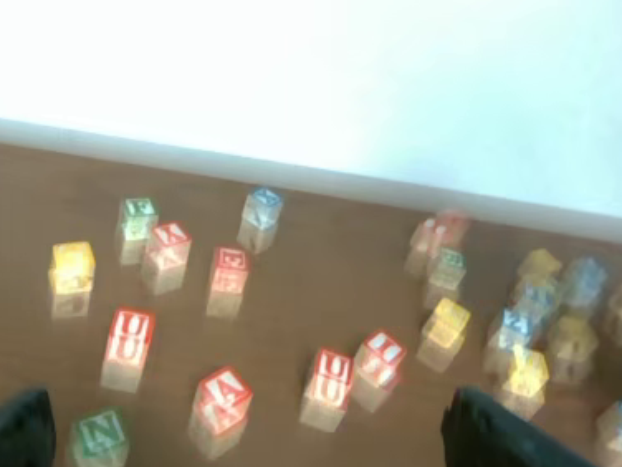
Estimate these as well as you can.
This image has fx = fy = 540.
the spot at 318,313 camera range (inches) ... 20
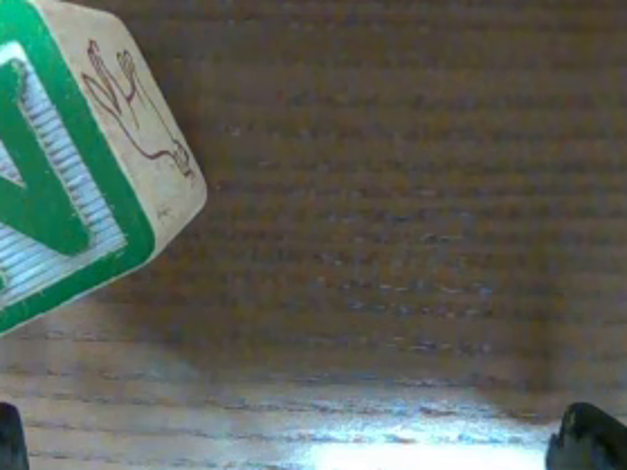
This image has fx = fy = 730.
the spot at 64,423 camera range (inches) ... 4
